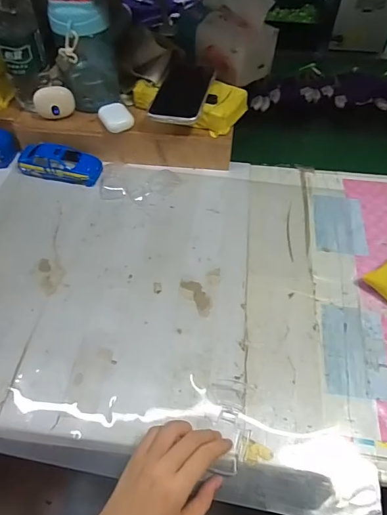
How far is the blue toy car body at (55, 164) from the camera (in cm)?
59.4
